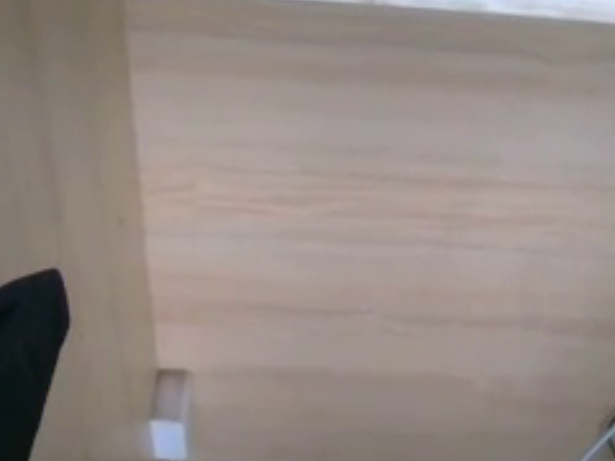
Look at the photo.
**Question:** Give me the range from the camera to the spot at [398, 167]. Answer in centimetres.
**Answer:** 84.7 centimetres

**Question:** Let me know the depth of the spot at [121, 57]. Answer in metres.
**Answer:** 0.742 metres

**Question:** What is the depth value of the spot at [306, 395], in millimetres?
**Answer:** 1064 millimetres

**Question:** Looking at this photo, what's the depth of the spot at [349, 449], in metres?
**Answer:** 1.140 metres

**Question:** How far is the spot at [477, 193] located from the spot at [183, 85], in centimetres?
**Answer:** 30.7 centimetres

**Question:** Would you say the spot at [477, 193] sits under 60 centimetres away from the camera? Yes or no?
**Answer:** No

